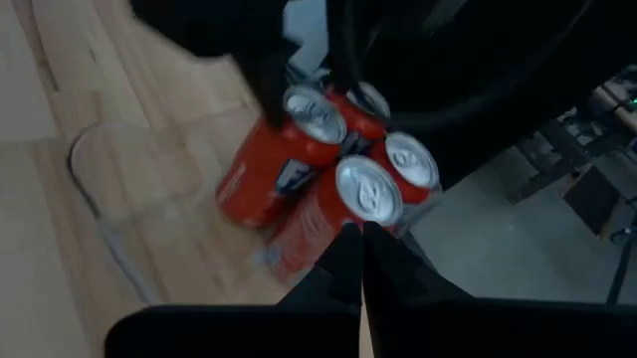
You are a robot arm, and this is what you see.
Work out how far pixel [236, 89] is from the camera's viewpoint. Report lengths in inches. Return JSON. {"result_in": 15.9}
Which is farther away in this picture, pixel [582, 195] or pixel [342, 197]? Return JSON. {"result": "pixel [582, 195]"}
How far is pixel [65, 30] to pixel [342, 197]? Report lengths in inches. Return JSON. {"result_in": 13.6}
